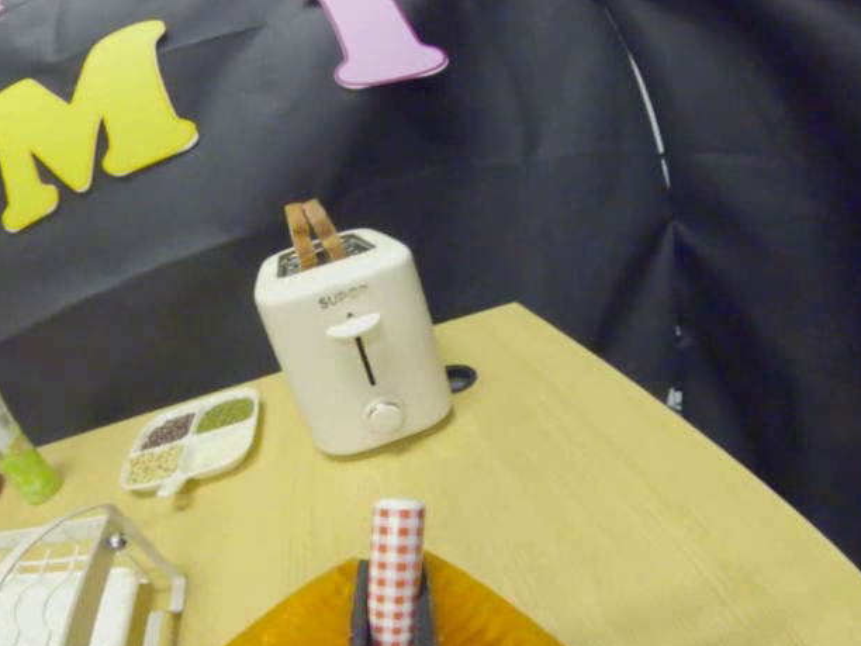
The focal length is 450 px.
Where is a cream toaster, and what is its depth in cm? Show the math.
Location: (345, 311)
Opposite edges: (280, 364), (429, 318)
Size in pixels = √((429 - 280)² + (364 - 318)²) = 156 px
Real size ≈ 10.7 cm
Distance from the camera = focal length · real size / size in pixels = 450 · 10.7 / 156 = 30.9 cm
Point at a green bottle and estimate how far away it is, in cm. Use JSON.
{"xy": [26, 470], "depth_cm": 38.2}
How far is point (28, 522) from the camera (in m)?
0.363
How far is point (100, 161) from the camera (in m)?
0.456
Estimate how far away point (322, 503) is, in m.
0.326
